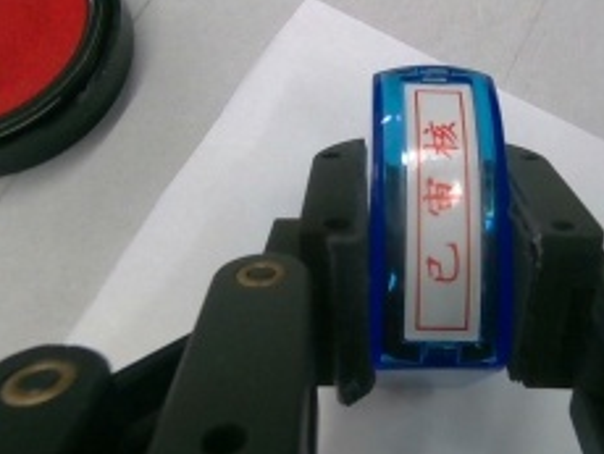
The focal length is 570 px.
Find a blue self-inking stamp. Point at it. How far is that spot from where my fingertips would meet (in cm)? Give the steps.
Where the fingertips would meet: pixel (411, 222), depth ≈ 10.8 cm
Blue self-inking stamp: pixel (442, 258), depth ≈ 9.3 cm
Forward = object depth - fingertip depth = 9.3 - 10.8 = -1.5 cm
Right of the fingertips ≈ 0.5 cm
Down from the fingertips ≈ 0.7 cm
Distance = √(forward² + right² + down²) = √((-1.5)² + 0.5² + 0.7²) = 1.7 cm
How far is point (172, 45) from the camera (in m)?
0.14
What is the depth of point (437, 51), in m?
0.15
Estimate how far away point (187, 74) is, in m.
0.14
